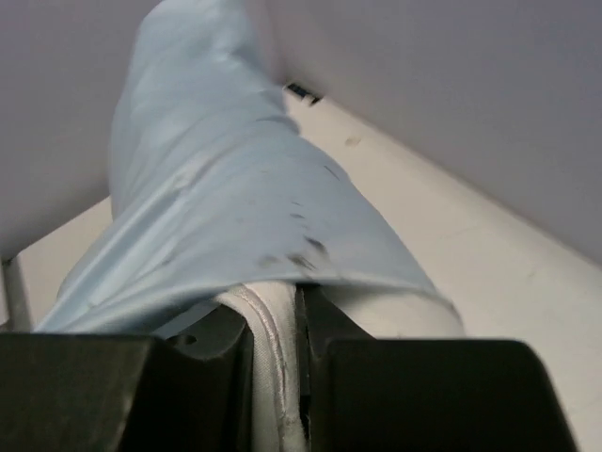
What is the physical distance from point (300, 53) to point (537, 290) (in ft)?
2.10

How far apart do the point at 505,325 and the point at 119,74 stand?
2.490 ft

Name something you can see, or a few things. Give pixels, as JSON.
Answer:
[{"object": "pillowcase", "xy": [216, 187]}]

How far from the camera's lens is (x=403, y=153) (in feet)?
2.19

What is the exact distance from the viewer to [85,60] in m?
0.64

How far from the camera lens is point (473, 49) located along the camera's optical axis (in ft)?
1.47

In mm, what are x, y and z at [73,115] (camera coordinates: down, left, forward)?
(-216, 424, 679)

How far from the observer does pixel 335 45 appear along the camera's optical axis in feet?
2.22

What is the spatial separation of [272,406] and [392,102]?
636 mm

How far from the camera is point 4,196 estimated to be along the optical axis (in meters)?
0.69

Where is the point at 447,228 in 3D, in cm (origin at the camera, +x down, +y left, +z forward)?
(-0.5, -22.1, 55.6)

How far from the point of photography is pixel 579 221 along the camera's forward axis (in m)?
0.46

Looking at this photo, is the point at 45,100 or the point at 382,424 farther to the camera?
the point at 45,100

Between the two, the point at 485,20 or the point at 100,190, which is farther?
the point at 100,190

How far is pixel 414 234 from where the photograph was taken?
56.2 centimetres

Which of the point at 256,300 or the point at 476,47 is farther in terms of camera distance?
the point at 476,47

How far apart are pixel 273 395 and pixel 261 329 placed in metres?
0.01

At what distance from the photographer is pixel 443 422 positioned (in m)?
0.03
